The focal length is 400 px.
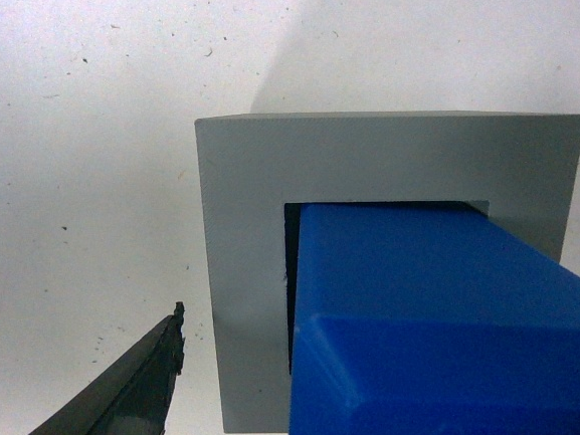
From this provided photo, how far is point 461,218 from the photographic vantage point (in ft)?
0.321

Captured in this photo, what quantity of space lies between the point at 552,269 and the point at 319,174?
5.3cm

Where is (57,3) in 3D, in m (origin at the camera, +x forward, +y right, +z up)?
(0.164, -0.094, 0.086)

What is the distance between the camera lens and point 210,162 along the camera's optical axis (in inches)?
3.90

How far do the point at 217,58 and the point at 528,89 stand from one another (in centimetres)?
13.0

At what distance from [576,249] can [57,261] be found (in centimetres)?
24.7

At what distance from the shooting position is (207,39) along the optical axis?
16.5 centimetres

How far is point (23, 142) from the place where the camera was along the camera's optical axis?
17.9cm

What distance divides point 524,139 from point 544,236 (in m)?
0.026

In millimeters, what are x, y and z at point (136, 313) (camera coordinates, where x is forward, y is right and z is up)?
(199, -77, -48)

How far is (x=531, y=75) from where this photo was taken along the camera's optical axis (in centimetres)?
16.5

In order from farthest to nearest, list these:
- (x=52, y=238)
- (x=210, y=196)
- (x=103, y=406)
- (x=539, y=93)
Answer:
(x=52, y=238), (x=539, y=93), (x=210, y=196), (x=103, y=406)

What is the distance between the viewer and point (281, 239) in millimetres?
103

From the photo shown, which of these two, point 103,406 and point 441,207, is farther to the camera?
point 441,207

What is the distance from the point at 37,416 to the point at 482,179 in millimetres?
252

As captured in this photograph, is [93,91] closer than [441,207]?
No

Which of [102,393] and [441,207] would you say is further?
[441,207]

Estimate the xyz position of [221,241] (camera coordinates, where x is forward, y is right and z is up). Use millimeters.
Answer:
(104, -18, -6)

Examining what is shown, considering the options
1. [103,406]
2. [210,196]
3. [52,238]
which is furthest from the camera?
[52,238]

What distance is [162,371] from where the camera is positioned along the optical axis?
0.287 feet

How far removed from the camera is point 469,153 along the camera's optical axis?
9.4 centimetres

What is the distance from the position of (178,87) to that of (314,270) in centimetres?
13.1

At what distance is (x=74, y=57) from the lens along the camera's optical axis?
169 millimetres
